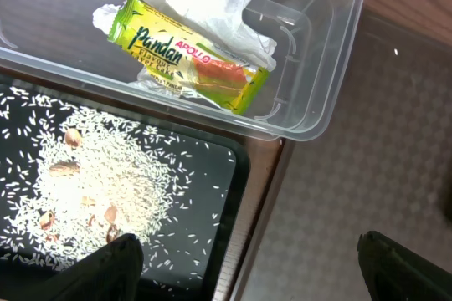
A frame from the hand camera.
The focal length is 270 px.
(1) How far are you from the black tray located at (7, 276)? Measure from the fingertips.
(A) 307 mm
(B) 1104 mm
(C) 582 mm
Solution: A
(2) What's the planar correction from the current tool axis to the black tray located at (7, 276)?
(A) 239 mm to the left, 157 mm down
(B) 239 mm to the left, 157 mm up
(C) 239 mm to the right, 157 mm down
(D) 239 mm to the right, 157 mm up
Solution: A
